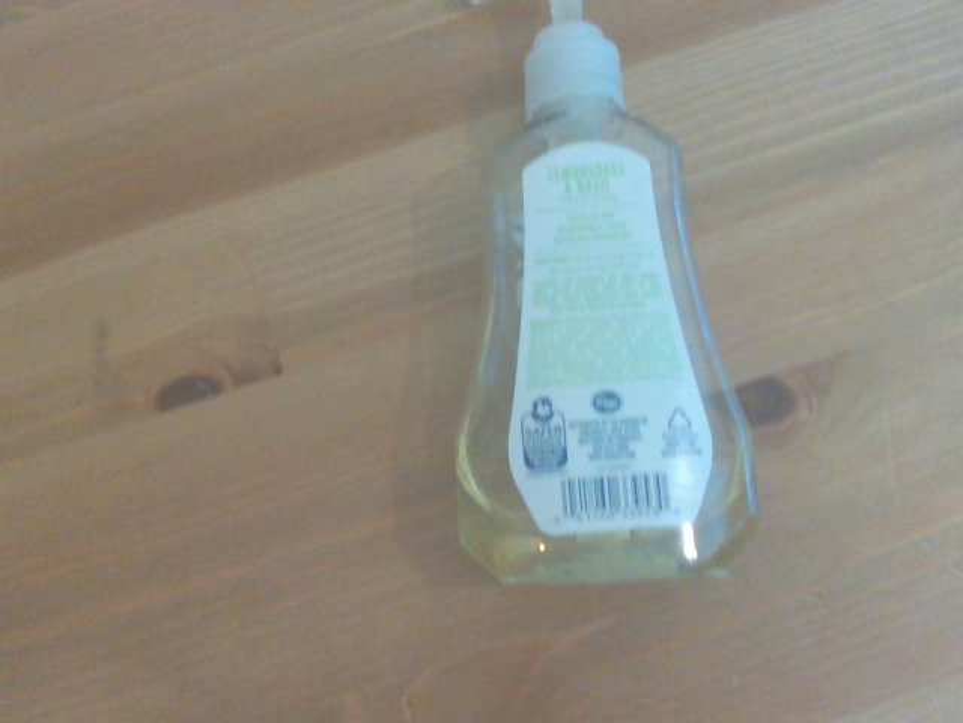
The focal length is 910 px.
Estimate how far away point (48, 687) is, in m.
0.244
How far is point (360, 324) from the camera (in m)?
0.263
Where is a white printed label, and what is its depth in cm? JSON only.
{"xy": [610, 437], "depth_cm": 20.5}
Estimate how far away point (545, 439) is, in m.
0.208
